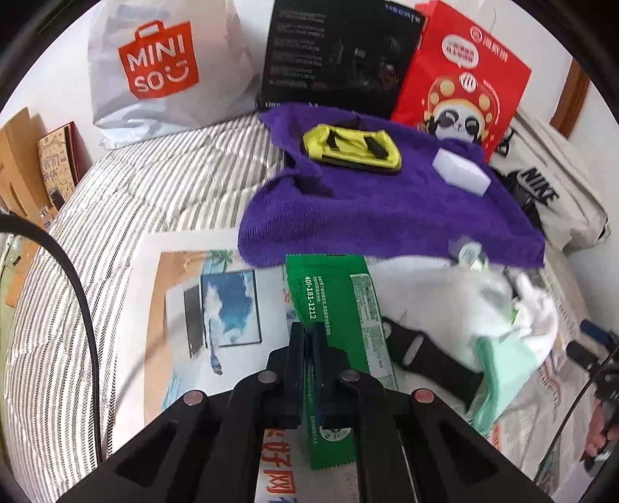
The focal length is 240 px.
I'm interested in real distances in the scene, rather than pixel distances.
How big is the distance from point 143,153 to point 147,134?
39 millimetres

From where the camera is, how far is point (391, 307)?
15.1cm

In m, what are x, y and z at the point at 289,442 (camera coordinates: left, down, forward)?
(0.008, 0.088, 0.097)

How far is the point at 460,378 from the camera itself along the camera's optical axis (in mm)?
118

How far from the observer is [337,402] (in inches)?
2.73

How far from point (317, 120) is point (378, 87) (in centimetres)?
13.1

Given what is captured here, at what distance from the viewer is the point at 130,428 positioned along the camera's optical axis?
3.20 inches

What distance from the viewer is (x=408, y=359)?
0.13 metres

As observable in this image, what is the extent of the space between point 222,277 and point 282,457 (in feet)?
0.37

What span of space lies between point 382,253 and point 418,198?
0.11 metres

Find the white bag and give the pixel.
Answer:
[162, 69]

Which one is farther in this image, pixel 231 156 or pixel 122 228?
pixel 231 156

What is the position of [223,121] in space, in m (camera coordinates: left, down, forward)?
(0.117, -0.209, 0.276)

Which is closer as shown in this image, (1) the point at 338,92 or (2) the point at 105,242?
(2) the point at 105,242

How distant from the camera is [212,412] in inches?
2.48

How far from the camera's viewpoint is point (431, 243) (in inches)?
6.59

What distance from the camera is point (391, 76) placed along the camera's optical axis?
250 millimetres

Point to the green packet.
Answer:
(332,305)

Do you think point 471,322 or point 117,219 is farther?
point 117,219
